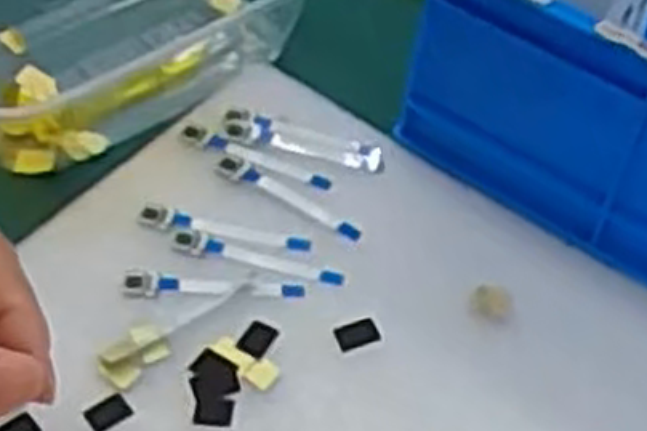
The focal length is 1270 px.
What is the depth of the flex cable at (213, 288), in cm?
42.3
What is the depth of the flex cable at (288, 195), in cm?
45.5
